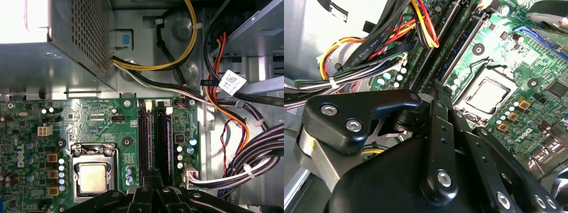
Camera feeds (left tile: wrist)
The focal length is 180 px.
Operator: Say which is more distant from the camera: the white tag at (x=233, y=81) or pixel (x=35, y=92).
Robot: pixel (x=35, y=92)
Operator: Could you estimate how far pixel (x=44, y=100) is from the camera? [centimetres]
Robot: approximately 19.9 centimetres
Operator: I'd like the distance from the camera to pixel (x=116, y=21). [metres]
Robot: approximately 0.210 metres
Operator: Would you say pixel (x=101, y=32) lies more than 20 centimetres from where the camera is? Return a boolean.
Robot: false
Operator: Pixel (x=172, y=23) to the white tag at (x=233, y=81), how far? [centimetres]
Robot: approximately 12.6 centimetres
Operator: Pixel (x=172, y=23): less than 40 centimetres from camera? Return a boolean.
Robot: true
